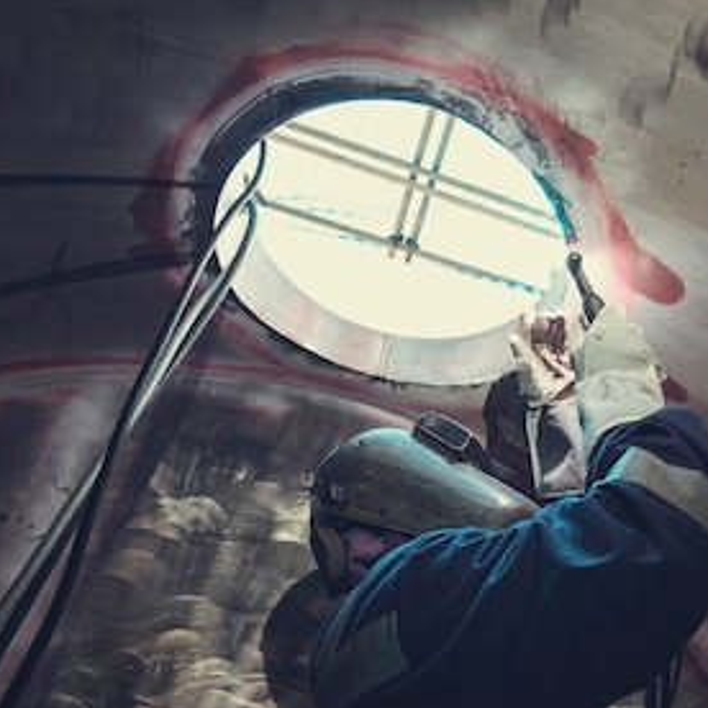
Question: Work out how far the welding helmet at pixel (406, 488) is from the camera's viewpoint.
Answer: approximately 126.0cm

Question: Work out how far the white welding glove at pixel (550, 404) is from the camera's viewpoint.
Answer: approximately 132.9cm

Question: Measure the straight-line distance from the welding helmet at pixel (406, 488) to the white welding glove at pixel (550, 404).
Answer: approximately 23.0cm

